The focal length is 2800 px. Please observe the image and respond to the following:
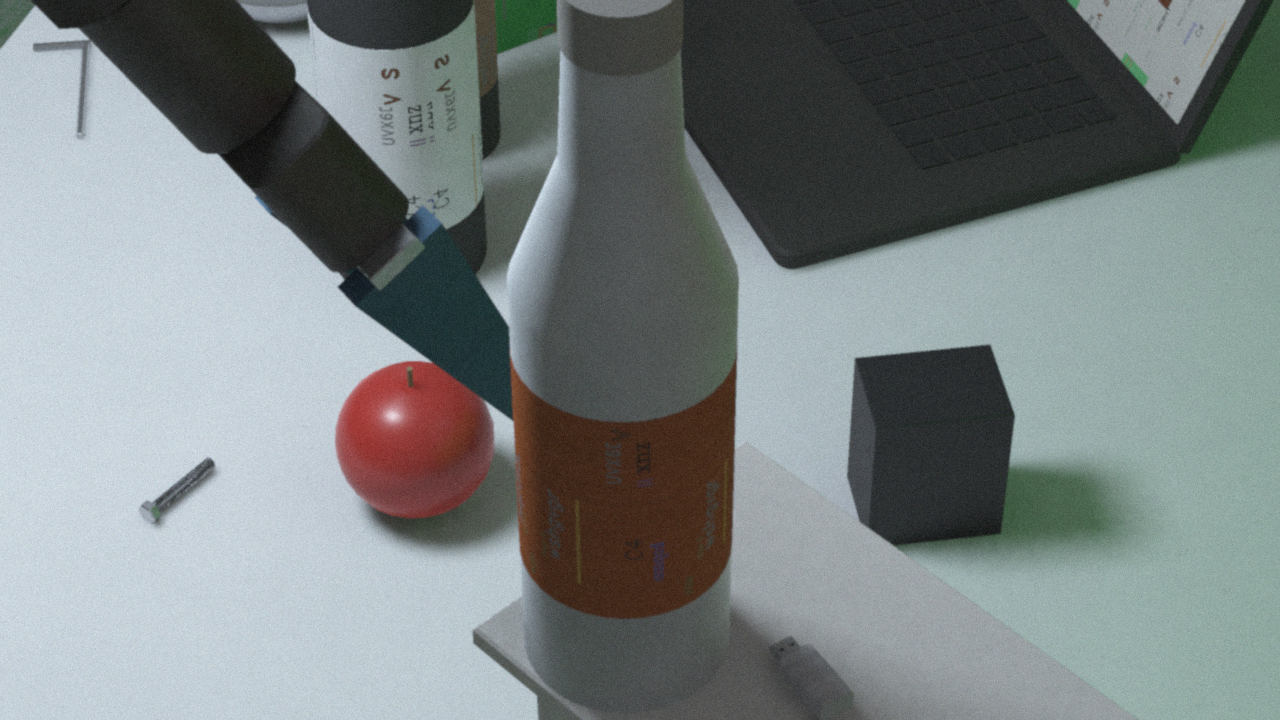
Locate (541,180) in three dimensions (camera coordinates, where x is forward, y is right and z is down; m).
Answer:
(1.423, -0.050, -0.091)

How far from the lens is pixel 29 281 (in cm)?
136.8

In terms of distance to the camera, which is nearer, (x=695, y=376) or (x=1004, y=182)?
(x=695, y=376)

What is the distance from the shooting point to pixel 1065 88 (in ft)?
4.779

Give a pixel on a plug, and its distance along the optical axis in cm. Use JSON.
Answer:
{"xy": [812, 678], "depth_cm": 79.4}

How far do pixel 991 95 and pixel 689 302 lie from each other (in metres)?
0.779

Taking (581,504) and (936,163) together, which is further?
(936,163)

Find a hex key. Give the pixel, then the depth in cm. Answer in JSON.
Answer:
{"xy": [83, 75], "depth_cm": 148.3}

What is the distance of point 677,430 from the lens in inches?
28.50

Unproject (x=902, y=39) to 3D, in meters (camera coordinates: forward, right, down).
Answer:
(1.489, 0.140, -0.170)

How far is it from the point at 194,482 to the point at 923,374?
1.084 feet

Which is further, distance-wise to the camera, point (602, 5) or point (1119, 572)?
point (1119, 572)

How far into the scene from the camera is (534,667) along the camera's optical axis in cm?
80.6

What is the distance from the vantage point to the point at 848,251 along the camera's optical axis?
137.5 centimetres

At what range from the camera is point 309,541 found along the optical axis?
123.8 centimetres

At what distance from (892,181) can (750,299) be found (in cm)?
10.6

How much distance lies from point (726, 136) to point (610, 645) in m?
0.684

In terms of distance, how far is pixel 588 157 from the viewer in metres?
0.680

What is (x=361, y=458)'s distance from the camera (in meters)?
1.212
